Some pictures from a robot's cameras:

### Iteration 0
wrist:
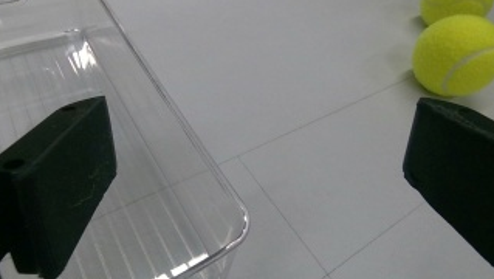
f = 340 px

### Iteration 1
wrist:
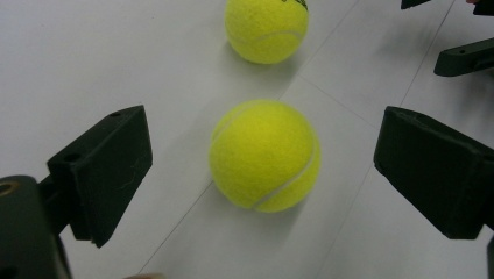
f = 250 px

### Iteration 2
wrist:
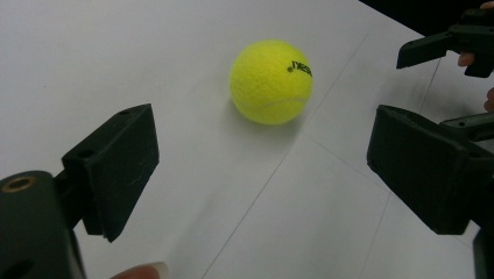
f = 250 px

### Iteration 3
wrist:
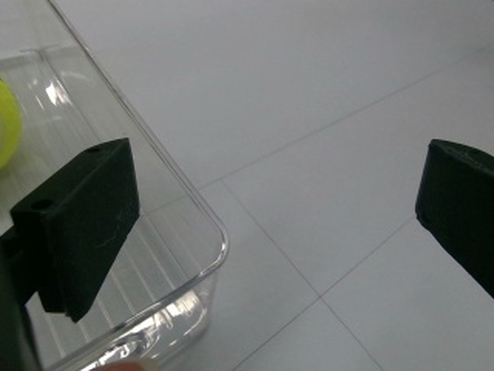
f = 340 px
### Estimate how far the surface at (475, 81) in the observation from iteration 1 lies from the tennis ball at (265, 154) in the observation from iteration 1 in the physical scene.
28.0 cm.

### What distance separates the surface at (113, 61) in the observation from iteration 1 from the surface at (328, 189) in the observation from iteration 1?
19.6 cm.

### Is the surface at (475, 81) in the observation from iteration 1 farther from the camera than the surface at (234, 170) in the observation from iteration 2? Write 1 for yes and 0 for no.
1

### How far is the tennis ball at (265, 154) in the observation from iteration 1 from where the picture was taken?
12.4 cm.

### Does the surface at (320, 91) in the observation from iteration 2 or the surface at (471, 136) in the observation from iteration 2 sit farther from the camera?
The surface at (320, 91) in the observation from iteration 2.

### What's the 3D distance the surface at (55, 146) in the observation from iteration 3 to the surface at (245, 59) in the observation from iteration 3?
17.3 cm.

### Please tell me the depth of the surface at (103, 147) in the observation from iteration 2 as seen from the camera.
6.9 cm.

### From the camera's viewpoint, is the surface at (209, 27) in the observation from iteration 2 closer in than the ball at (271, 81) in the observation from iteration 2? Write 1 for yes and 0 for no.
0

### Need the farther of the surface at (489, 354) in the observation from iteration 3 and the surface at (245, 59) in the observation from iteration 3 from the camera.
The surface at (245, 59) in the observation from iteration 3.

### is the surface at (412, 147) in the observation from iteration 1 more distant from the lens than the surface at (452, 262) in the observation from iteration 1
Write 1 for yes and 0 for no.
0

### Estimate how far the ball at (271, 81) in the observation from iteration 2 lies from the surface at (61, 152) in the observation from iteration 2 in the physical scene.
15.8 cm.

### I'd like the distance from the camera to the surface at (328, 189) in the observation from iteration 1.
19.0 cm.

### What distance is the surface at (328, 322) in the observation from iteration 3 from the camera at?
16.6 cm.

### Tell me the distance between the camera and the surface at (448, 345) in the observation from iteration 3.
16.6 cm.

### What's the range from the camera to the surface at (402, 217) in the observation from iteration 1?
19.1 cm.

